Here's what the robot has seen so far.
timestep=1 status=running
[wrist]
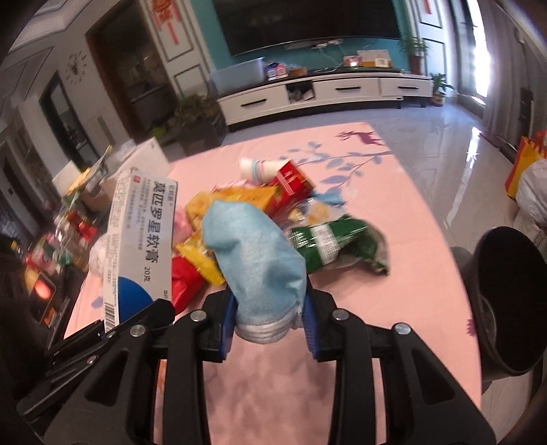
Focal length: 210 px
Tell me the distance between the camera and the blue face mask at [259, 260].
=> 0.09 m
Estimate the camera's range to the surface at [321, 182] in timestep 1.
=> 0.36 m
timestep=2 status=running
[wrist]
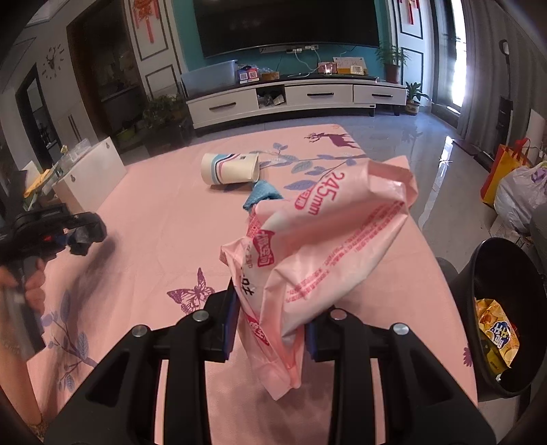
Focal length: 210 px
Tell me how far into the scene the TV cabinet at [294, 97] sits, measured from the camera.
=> 1.63 m
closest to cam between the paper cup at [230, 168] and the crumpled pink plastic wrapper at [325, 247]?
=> the crumpled pink plastic wrapper
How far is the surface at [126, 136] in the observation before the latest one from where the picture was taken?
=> 2.39 m
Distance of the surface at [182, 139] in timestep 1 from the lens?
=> 1.80 m
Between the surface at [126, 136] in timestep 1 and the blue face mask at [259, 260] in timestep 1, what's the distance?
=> 3.39 m
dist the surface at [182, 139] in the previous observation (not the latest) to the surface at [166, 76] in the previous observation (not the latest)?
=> 0.94 m
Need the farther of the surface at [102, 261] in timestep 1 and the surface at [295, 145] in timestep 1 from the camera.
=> the surface at [295, 145] in timestep 1
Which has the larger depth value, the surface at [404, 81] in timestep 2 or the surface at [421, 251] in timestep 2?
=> the surface at [404, 81] in timestep 2
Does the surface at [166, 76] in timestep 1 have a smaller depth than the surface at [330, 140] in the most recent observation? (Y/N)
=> N
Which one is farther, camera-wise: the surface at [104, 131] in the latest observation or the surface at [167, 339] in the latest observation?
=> the surface at [104, 131] in the latest observation
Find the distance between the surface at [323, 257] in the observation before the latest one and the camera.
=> 0.18 m
